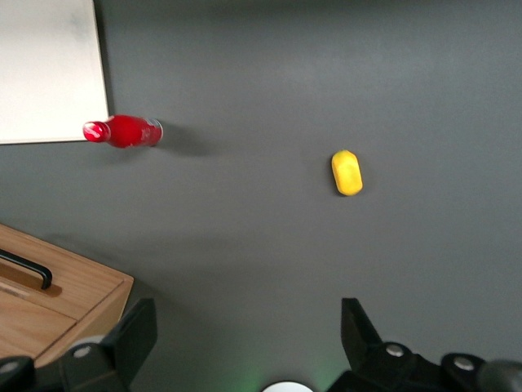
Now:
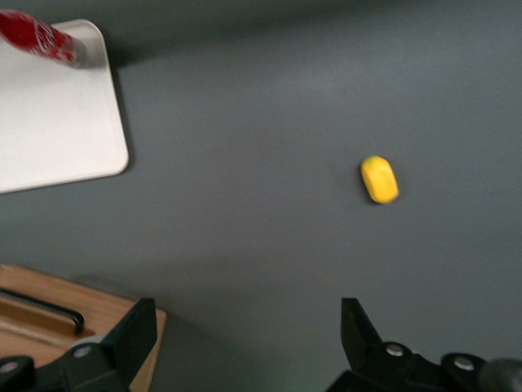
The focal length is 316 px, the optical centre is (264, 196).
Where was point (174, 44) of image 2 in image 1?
[164, 17]
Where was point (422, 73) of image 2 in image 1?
[399, 76]
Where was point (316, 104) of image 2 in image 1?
[295, 94]
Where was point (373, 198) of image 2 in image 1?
[340, 190]
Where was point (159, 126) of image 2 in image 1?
[142, 97]
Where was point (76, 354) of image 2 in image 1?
on the gripper
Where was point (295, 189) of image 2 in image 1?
[268, 173]
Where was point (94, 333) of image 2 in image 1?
[60, 289]
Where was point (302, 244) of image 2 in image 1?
[268, 226]
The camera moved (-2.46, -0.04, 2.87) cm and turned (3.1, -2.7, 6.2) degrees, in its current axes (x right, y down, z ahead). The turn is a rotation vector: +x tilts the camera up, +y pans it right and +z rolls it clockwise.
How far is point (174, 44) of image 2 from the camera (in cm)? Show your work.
In image 1: (164, 17)
Lens distortion: small
Without the rotation = (164, 17) rotated by (-3.1, 2.7, -6.2) degrees = (166, 52)
Shift in x = 166 - 174 = -8 px, too small to triangulate
Depth by eye ≈ 54.6 cm
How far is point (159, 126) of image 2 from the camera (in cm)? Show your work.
In image 1: (142, 97)
Lens distortion: small
Without the rotation = (142, 97) rotated by (-3.1, 2.7, -6.2) degrees = (152, 129)
Shift in x = 152 - 159 = -7 px, too small to triangulate
Depth by eye ≈ 56.9 cm
